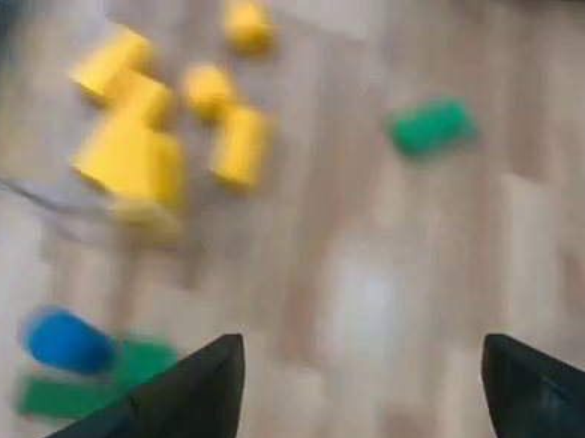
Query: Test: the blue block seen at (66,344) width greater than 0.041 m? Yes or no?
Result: no
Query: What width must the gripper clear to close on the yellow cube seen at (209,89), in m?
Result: 0.042
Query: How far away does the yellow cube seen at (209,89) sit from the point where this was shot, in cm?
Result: 36.2
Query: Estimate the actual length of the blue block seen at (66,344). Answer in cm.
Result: 5.1
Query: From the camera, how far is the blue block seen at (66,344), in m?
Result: 0.261
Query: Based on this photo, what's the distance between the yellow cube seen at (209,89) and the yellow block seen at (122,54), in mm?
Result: 73
